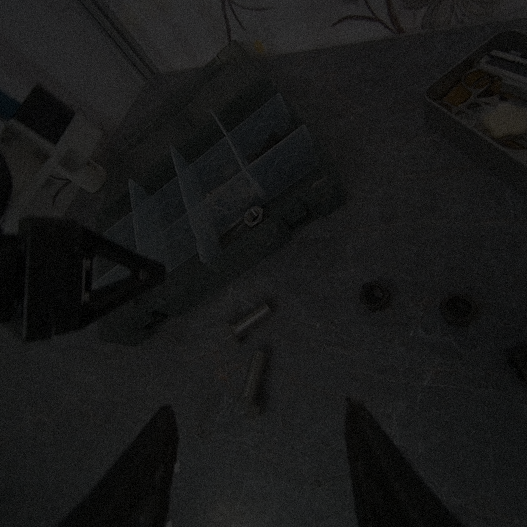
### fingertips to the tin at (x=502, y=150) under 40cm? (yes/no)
Yes.

